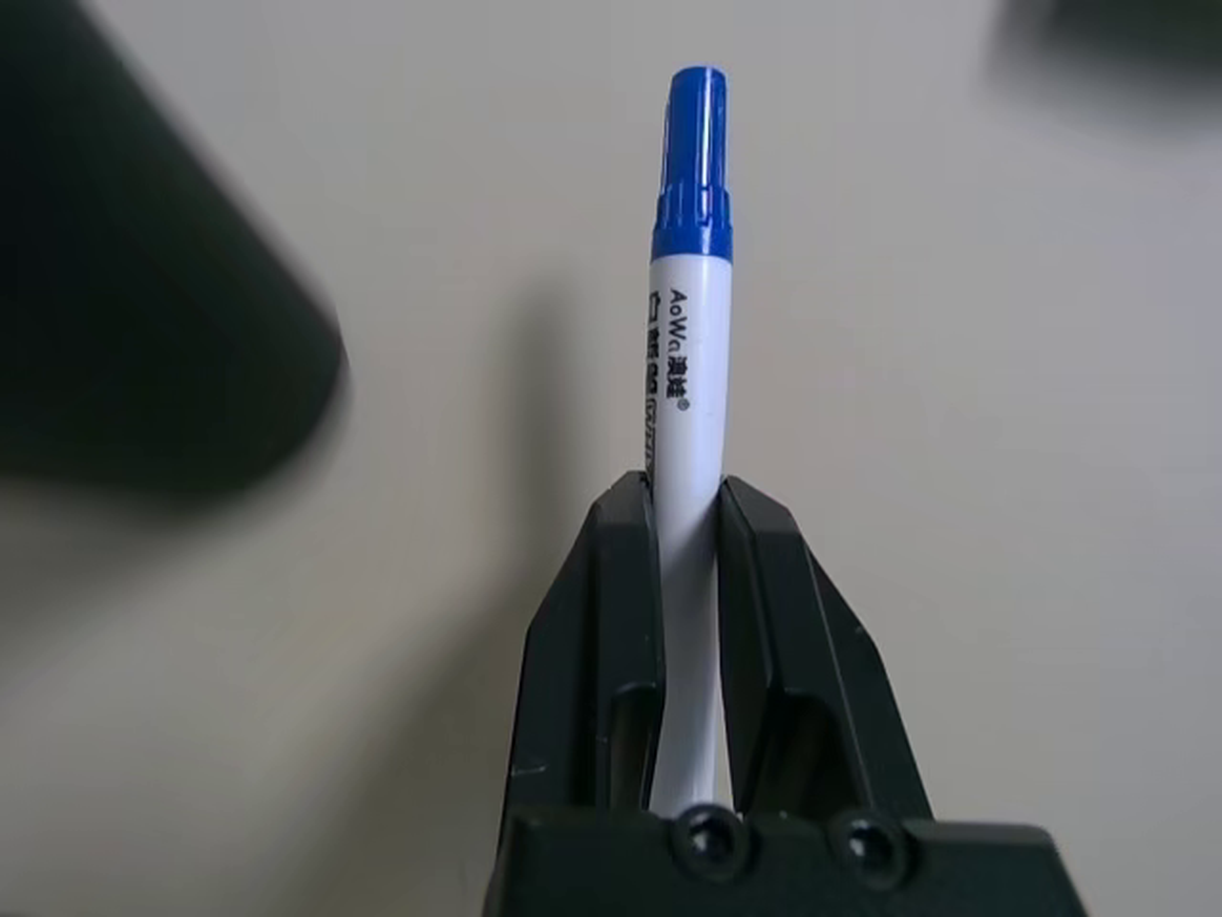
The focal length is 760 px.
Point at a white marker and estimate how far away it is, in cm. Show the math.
Location: (694, 237)
Edge pixels: (647, 440), (723, 442)
Size in pixels = sqrt((723 - 647)^2 + (442 - 440)^2) = 76 px
Real size: about 1.2 cm
Depth = focal length * real size / size in pixels = 760 * 1.2 / 76 = 12.0 cm
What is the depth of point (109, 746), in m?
0.161
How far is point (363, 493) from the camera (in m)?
0.168
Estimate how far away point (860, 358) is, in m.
0.171
